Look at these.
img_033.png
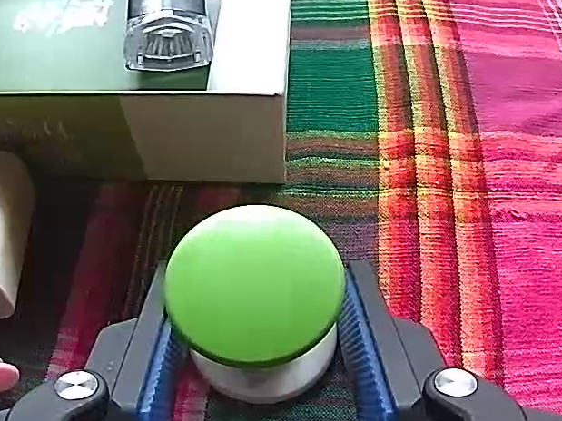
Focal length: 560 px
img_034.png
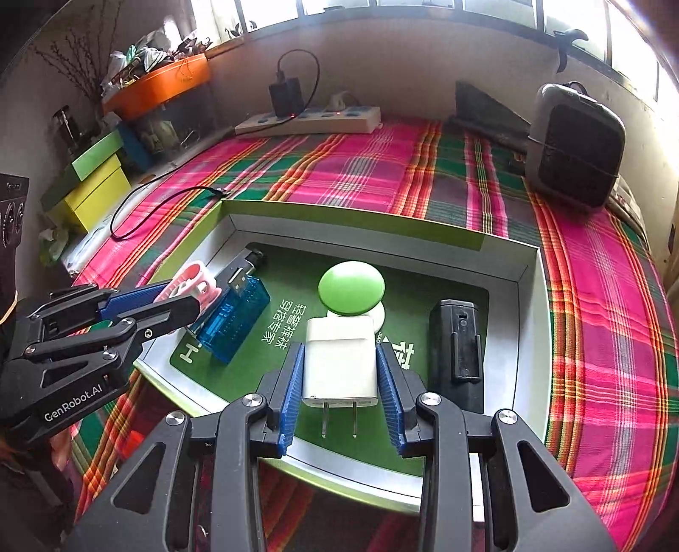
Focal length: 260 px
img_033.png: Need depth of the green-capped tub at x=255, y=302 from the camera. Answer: Somewhere near 0.100 m.
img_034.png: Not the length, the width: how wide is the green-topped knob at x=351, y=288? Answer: That'd be about 0.033 m.
